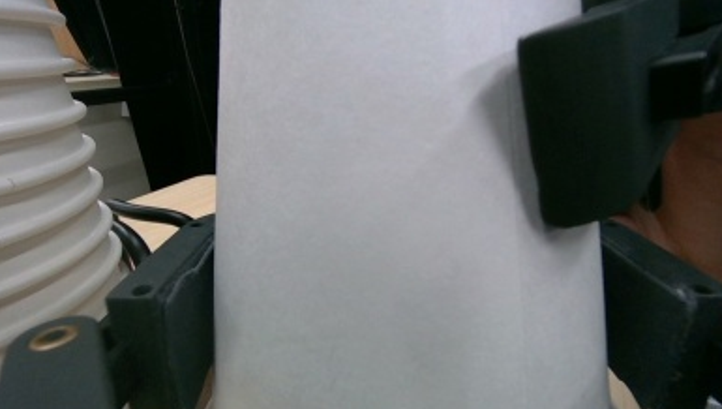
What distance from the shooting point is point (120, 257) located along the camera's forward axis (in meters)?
0.142

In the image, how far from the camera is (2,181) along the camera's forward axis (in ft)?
0.307

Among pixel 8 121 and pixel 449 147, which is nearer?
pixel 449 147

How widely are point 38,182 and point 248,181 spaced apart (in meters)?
0.075

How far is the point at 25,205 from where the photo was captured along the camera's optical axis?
3.95 inches

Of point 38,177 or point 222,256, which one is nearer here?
point 222,256

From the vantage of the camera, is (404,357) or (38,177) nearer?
(404,357)

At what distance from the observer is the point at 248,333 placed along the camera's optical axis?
0.208ft

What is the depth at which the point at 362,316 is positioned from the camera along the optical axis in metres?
0.057

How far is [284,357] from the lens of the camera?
60 millimetres

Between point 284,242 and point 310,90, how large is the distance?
2.2cm

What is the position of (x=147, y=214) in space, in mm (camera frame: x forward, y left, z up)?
(170, 90, -4)

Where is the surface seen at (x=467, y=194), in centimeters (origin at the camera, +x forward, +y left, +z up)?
(5.5, -1.4, 0.1)

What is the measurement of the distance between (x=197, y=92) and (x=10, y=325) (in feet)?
5.124

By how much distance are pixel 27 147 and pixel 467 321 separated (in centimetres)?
11.3

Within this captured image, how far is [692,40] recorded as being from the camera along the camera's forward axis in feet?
0.226

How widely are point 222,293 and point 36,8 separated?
0.312 feet

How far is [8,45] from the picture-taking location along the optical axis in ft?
0.315

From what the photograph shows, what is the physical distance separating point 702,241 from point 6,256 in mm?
210

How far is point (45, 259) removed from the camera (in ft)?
0.350

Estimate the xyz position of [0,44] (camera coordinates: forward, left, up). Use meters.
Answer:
(0.094, 0.085, 0.038)
